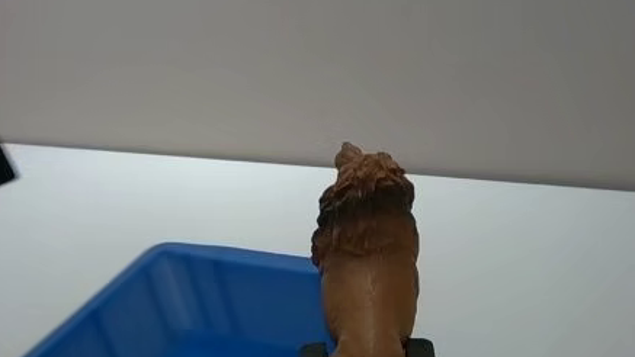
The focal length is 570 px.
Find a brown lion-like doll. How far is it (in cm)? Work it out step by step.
Pixel: (369, 256)
Edge pixels: (322, 309), (415, 312)
Size in the image = sqrt((415 - 322)**2 + (312 - 309)**2) = 93 px
Actual size ~ 2.7 cm
Distance = focal length * actual size / size in the image = 570 * 2.7 / 93 = 16.5 cm
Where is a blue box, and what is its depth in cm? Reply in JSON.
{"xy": [106, 346], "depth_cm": 34.5}
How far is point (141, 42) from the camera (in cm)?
63.5
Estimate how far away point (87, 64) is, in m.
0.68
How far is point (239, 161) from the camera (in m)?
0.66
